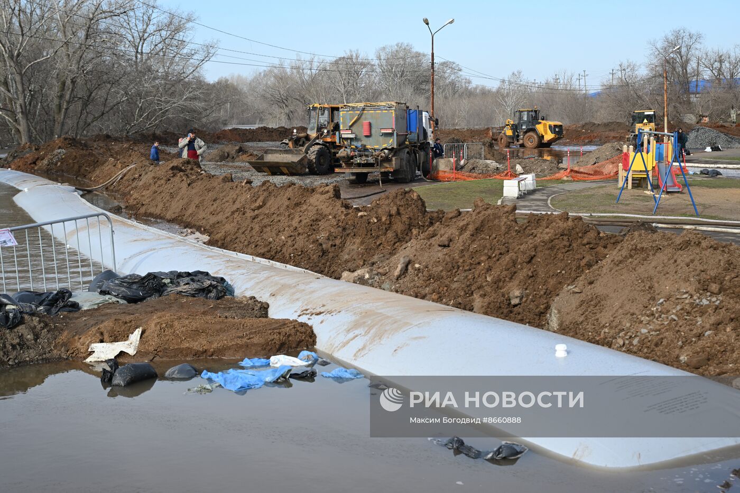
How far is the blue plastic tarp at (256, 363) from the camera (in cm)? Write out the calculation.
Opposite edges: (238, 363), (269, 363)
Actual size: about 32.3 cm
Size in pixels = 269 - 238 = 31 px
Focal length: about 680 px
Depth = focal length * actual size / size in pixels = 680 * 32.3 / 31 = 708.5 cm
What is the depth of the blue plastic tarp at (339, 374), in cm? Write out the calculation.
Opposite edges: (321, 372), (363, 375)
Actual size: about 40.7 cm
Size in pixels = sqrt((363 - 321)^2 + (375 - 372)^2) = 42 px
Depth = focal length * actual size / size in pixels = 680 * 40.7 / 42 = 659.0 cm
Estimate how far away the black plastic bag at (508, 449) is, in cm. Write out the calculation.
Opposite edges: (483, 458), (528, 449)
Actual size: about 31.7 cm
Size in pixels = sqrt((528 - 483)^2 + (458 - 449)^2) = 46 px
Depth = focal length * actual size / size in pixels = 680 * 31.7 / 46 = 468.6 cm
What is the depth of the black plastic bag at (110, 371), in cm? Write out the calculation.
Opposite edges: (114, 358), (104, 383)
Actual size: about 26.6 cm
Size in pixels = sqrt((114 - 104)^2 + (383 - 358)^2) = 27 px
Depth = focal length * actual size / size in pixels = 680 * 26.6 / 27 = 669.9 cm
